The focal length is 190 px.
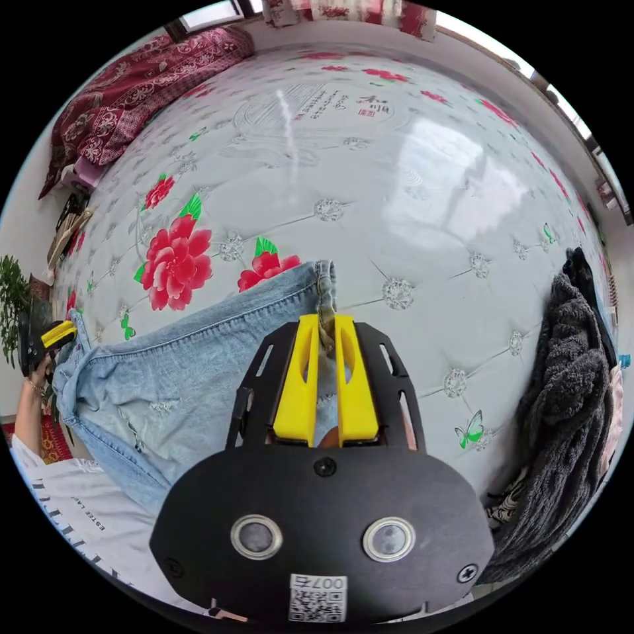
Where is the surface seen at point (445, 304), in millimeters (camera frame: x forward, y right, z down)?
(163, 132, -14)

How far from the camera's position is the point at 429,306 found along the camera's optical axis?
0.539 ft

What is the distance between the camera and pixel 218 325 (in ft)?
0.576

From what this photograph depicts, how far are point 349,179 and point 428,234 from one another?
0.111m

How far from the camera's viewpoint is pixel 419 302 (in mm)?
166

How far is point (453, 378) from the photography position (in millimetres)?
155

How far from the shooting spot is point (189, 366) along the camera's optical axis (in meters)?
0.177

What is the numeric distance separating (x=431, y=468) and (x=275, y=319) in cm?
16.0

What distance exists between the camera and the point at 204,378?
0.577ft

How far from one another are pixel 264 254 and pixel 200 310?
9.4 centimetres

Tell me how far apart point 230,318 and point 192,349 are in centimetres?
6.1

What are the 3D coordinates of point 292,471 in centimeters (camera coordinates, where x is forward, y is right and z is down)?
(4.2, -0.7, 4.4)

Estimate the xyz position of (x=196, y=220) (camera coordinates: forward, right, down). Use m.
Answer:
(0.196, -0.157, -0.127)

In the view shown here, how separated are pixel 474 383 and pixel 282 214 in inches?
11.14

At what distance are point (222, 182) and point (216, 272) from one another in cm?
13.9

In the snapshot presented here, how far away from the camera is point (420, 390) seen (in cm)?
15.7

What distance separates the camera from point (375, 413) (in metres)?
0.063

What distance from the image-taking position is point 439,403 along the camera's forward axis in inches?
6.05
